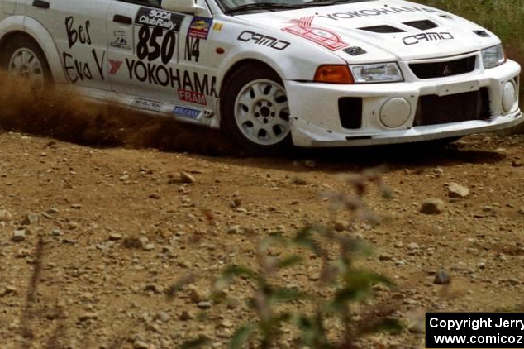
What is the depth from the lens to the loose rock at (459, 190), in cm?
1436.7
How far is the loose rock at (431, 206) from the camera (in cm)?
1360.2
